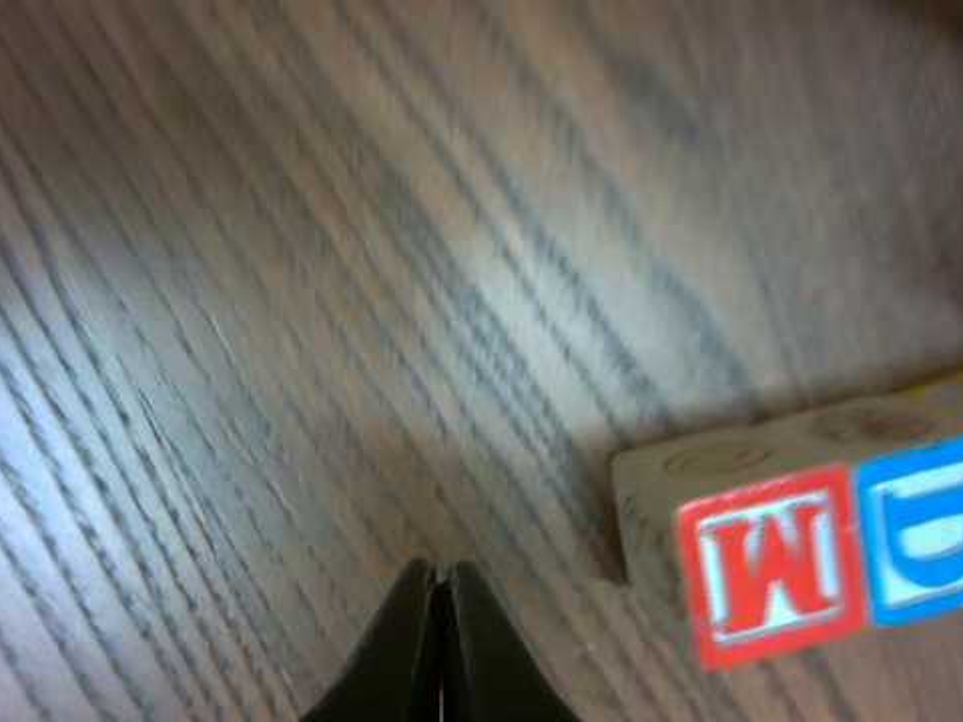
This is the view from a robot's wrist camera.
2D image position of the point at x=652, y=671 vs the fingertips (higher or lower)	lower
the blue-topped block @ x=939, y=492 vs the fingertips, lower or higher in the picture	higher
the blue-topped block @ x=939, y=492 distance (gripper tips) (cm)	8.5
